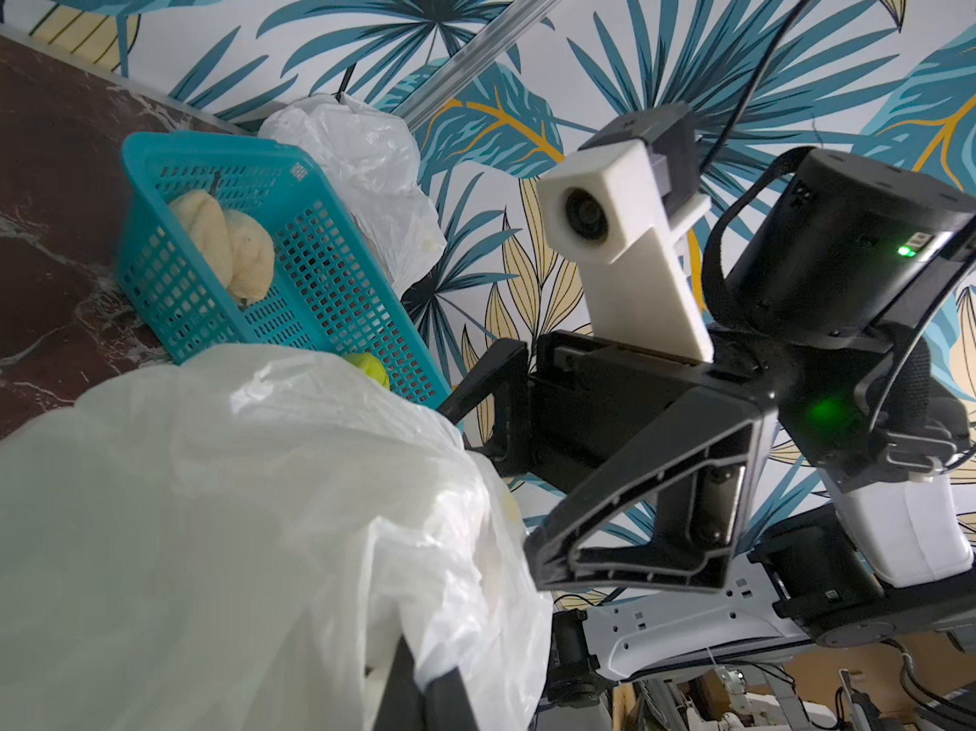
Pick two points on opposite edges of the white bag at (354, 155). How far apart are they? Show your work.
Physical size ≈ 28.7 cm
Opposite edges: (305, 98), (440, 254)
Apparent size = sqrt((440 - 305)^2 + (254 - 98)^2) = 206 px
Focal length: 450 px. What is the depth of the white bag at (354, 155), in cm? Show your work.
Depth = focal length * physical size / apparent size = 450 * 28.7 / 206 = 62.7 cm
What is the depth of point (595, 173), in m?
0.142
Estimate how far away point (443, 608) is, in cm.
8.2
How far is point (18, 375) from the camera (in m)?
0.277
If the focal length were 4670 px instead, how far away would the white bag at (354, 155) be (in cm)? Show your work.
Depth = focal length * physical size / apparent size = 4670 * 28.7 / 206 = 650.6 cm
